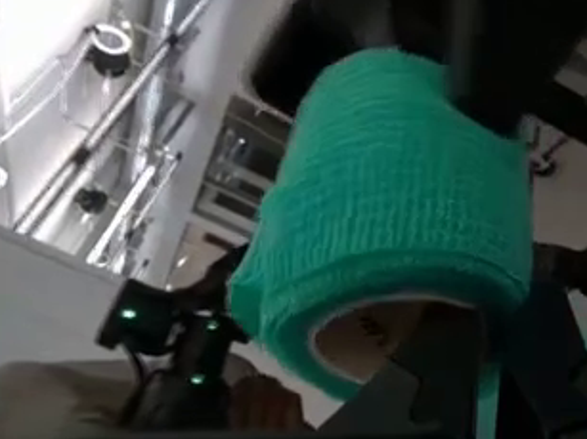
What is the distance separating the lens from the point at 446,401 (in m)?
0.062

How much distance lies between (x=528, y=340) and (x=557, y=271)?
0.797 meters

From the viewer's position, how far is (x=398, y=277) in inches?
3.61

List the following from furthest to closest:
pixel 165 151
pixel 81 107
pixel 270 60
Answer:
pixel 165 151 → pixel 81 107 → pixel 270 60

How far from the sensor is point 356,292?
0.095m

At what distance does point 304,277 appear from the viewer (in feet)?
0.321

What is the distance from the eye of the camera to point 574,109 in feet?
1.911

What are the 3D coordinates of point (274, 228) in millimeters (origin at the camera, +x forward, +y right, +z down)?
(109, -3, 1)

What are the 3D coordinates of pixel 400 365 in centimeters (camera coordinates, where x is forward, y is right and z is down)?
(7.1, 1.2, 1.7)

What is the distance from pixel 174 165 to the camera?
536.0cm

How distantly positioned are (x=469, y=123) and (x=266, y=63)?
11.4 cm

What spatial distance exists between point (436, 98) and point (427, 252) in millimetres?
33

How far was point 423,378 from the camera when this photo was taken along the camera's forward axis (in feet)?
0.220

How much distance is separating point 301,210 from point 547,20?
0.174 ft

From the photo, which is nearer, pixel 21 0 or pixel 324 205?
pixel 324 205

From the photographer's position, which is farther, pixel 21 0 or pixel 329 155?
pixel 21 0

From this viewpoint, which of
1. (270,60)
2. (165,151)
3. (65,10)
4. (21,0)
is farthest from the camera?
(165,151)

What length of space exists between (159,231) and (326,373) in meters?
5.412

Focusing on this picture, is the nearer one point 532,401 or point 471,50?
point 532,401

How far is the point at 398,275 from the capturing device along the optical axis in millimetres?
91

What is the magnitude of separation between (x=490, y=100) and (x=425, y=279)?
0.032 meters

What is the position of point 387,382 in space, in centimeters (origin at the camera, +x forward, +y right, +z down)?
(6.7, 1.0, 1.8)

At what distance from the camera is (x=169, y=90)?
5.188 meters
